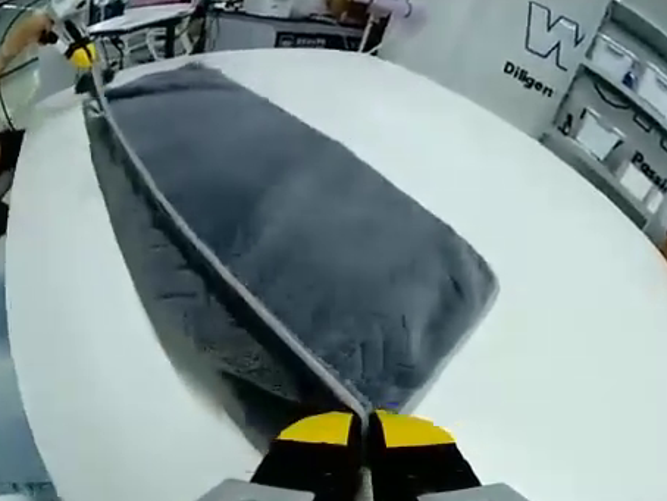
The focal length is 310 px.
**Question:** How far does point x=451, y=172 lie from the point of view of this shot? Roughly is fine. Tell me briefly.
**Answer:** Around 421 mm.

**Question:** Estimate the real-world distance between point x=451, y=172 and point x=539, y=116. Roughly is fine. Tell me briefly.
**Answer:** Somewhere around 2343 mm.

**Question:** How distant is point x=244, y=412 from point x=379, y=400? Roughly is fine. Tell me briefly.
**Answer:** Around 80 mm.

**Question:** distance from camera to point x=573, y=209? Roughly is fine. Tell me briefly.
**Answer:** 490 mm, roughly.

